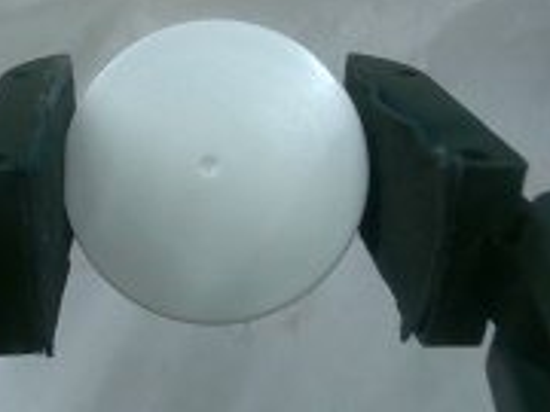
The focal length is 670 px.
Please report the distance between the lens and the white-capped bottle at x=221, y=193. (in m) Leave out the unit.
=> 0.077
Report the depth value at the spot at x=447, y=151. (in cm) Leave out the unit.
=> 7.0
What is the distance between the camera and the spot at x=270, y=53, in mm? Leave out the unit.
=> 81
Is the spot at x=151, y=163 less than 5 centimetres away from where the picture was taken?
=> No
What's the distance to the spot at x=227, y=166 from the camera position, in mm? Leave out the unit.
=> 77
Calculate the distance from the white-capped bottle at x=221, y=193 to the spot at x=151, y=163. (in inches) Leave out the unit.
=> 0.4
